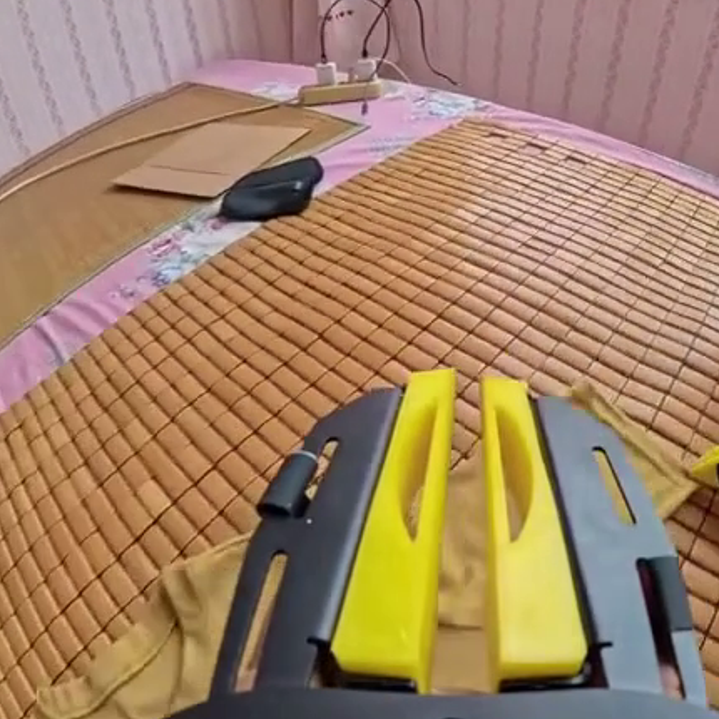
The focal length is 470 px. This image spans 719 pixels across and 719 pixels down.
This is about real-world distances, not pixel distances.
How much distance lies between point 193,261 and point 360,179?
0.940ft

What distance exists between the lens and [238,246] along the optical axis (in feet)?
2.12

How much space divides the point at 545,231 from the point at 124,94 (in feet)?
4.83

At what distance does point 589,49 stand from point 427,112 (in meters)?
0.68

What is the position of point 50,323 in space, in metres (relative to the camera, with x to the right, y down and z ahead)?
(-0.447, -0.052, 0.617)

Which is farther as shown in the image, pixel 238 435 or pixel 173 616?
pixel 238 435

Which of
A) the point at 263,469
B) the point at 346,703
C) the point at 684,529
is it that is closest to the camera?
the point at 346,703

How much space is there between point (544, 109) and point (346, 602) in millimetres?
1638

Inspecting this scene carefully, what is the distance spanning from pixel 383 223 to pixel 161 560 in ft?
1.58

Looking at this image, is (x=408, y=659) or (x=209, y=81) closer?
(x=408, y=659)

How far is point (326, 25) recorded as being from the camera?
142.6 cm

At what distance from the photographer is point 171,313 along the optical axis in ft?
1.88

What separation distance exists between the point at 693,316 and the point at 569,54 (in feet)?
3.81

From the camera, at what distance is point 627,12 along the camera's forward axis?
945 mm

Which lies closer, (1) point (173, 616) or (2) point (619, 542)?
(2) point (619, 542)

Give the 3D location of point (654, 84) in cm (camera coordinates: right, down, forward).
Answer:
(78.6, -80.1, 102.1)

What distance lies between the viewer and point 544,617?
0.06m

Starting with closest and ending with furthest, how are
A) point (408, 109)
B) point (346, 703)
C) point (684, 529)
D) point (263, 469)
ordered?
1. point (346, 703)
2. point (684, 529)
3. point (263, 469)
4. point (408, 109)

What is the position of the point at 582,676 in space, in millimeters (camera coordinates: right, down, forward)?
(30, 47, 54)

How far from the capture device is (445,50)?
1454 millimetres

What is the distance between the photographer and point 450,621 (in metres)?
0.28

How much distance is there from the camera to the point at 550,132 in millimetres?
781

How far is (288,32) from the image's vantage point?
1601mm
